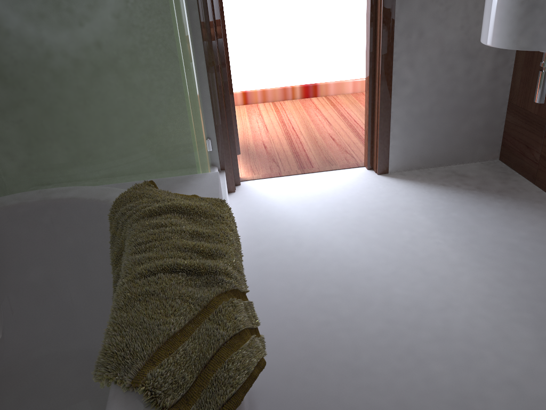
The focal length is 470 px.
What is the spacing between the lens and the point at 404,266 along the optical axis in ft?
5.79

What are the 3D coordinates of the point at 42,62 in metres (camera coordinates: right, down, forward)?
(-0.66, -0.41, 1.35)

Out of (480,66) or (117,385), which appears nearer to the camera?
(117,385)

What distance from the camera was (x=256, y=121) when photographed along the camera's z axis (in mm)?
3409

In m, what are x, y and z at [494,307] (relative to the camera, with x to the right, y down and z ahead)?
(0.72, 0.33, 1.53)

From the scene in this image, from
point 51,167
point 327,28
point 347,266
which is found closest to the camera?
point 51,167

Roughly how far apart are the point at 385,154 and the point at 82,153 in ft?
4.96

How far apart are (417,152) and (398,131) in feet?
0.54

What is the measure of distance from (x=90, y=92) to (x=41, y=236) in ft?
1.47

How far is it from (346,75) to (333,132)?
96 cm

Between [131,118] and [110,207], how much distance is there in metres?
0.30

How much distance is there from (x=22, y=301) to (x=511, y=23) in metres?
1.83

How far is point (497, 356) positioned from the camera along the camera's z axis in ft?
4.44

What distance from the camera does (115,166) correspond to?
1.51 meters

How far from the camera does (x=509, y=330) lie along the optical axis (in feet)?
4.72

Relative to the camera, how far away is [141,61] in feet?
4.51

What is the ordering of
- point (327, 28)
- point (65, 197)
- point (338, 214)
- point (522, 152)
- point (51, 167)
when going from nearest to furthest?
point (65, 197) < point (51, 167) < point (338, 214) < point (522, 152) < point (327, 28)

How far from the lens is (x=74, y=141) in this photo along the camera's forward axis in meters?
1.46

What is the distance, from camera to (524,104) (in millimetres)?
2250

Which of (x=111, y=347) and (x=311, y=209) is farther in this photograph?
(x=311, y=209)

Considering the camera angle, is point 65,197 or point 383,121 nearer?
point 65,197

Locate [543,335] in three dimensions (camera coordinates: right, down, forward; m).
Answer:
(0.81, 0.39, 1.41)

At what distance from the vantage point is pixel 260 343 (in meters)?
1.01
